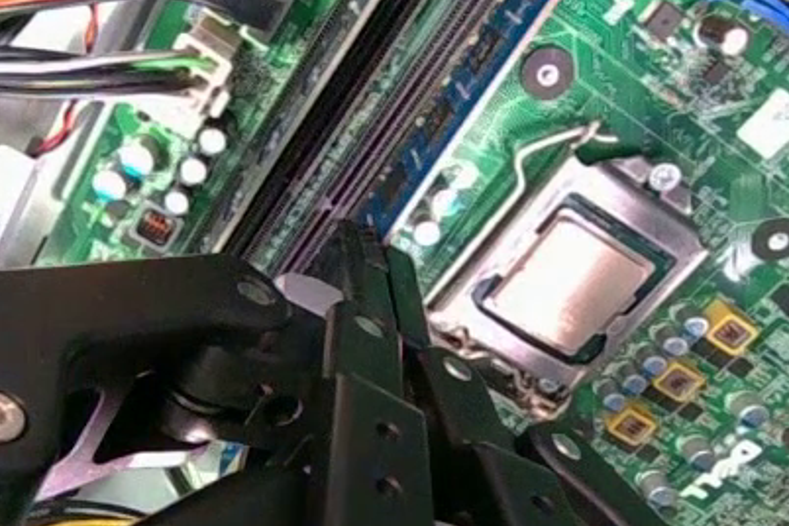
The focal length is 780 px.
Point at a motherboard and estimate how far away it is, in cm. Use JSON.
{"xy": [640, 140], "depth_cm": 18.2}
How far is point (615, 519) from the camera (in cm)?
11.0
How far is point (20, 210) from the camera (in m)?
0.207
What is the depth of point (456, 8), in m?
0.165
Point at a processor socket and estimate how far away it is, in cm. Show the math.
Location: (562, 277)
Edges: (489, 352), (647, 190)
Apparent size = sqrt((647 - 489)^2 + (352 - 190)^2) = 226 px
Real size: about 5.6 cm
Distance from the camera = focal length * real size / apparent size = 780 * 5.6 / 226 = 19.3 cm
